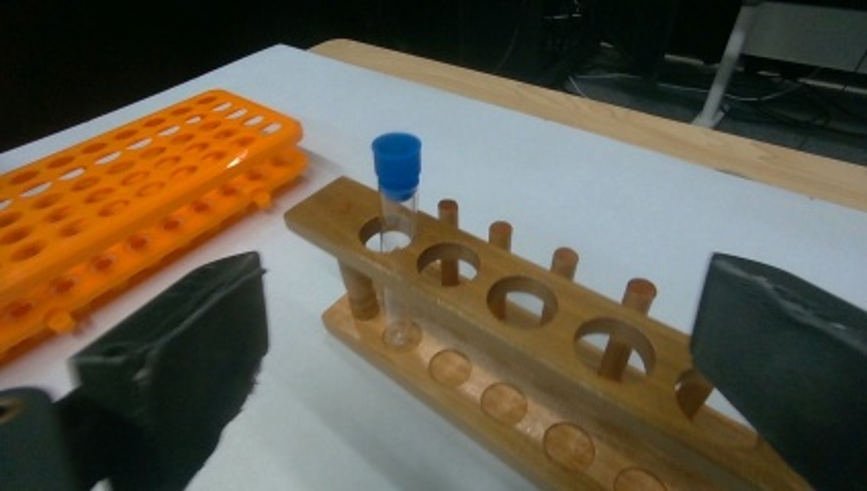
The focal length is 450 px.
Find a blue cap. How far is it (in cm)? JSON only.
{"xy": [395, 146], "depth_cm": 14.5}
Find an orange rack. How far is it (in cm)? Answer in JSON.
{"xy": [109, 203], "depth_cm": 26.6}
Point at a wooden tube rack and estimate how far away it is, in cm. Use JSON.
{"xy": [661, 447], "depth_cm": 11.6}
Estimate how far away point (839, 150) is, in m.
1.396
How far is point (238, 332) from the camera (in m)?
0.075
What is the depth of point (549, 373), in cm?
13.0
